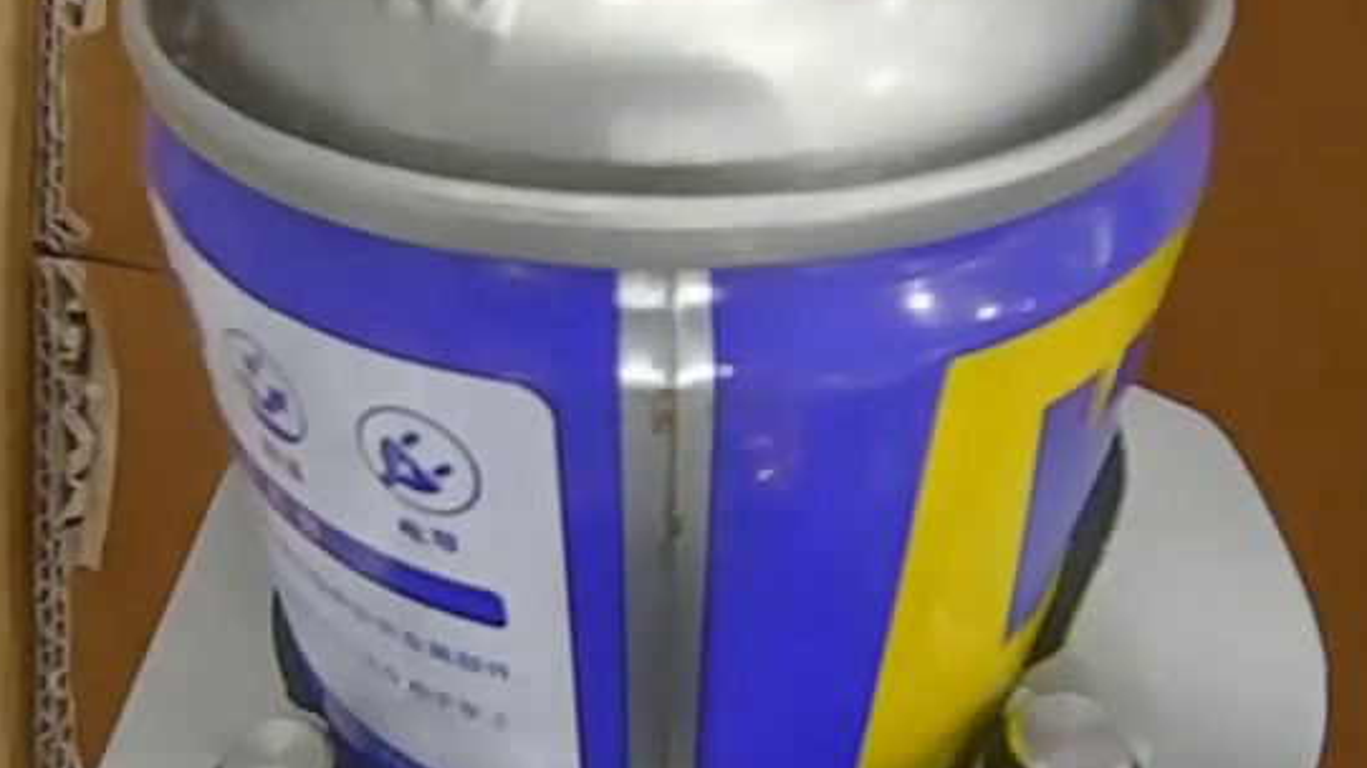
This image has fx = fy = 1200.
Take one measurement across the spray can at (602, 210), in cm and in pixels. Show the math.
Physical span ~ 5.7 cm
Edges: (157, 210), (1191, 210)
Span in the image = 1191 - 157 = 1034 px
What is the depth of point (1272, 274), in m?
0.258
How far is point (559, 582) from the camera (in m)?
0.066
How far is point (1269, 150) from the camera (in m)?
0.258
